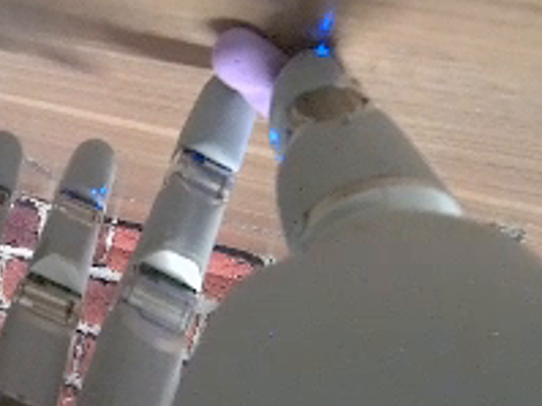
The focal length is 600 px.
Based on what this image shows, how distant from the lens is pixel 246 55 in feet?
0.446

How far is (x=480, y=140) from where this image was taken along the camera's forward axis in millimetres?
186

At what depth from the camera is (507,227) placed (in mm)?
287

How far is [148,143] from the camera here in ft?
0.891

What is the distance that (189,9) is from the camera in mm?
135

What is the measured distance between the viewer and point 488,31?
0.419ft

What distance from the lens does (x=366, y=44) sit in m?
0.140

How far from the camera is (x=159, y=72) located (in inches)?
7.02

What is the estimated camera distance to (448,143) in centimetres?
19.3
